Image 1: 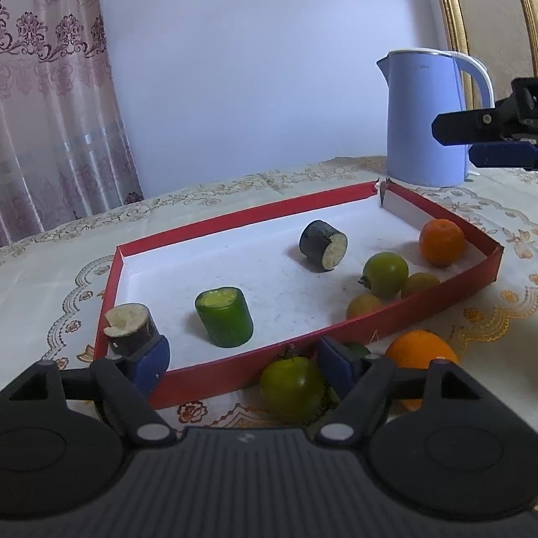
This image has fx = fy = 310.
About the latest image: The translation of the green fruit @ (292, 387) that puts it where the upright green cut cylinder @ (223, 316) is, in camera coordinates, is 3.6 centimetres left, 2.8 centimetres up and 5.0 centimetres forward.
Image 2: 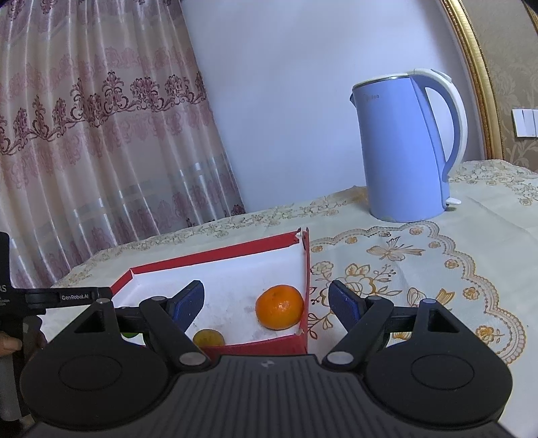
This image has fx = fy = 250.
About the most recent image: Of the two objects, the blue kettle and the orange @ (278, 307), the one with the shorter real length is the orange.
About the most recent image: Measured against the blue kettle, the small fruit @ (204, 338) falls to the left in the image.
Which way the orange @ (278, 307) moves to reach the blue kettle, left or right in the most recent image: right.
